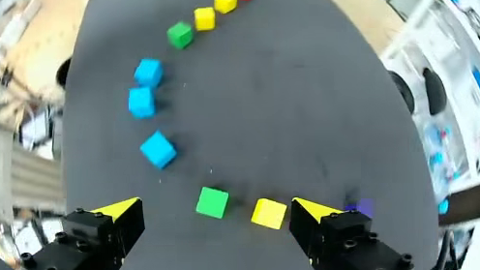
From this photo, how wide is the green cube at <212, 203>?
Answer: 3.1 centimetres
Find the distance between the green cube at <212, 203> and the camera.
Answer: 21.5 centimetres
